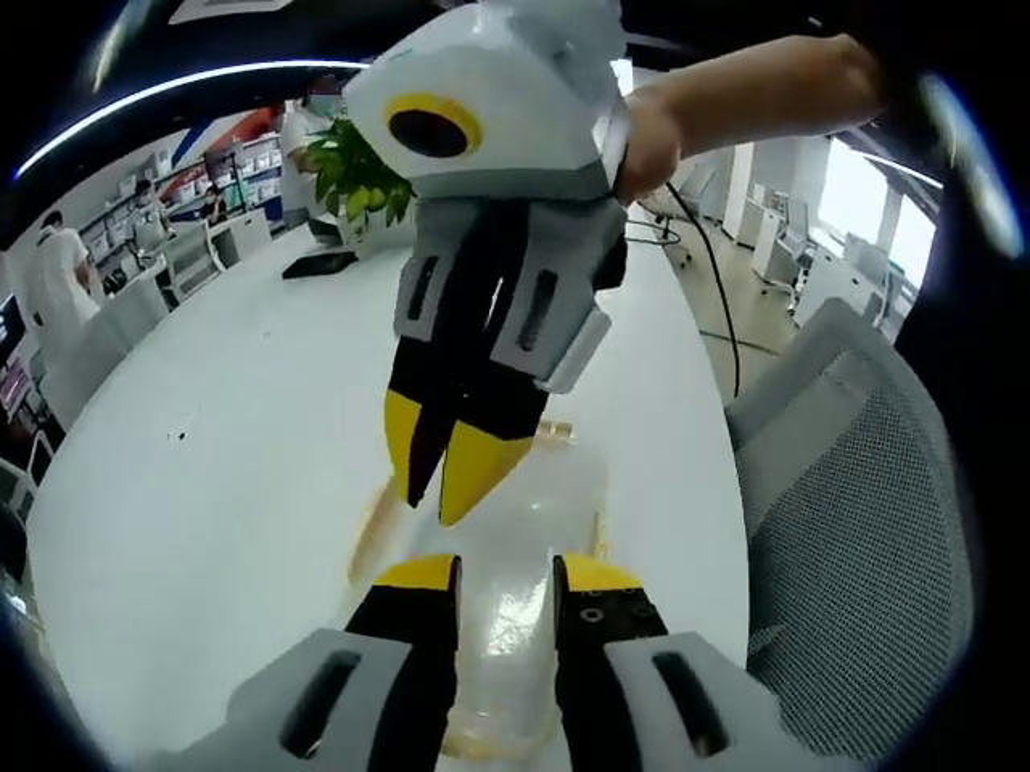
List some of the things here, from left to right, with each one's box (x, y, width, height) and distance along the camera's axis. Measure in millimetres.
black smartphone: [282, 251, 75, 29]; 581 mm
green potted plant: [306, 116, 108, 135]; 499 mm
gray mesh chair: [641, 162, 75, 57]; 2139 mm

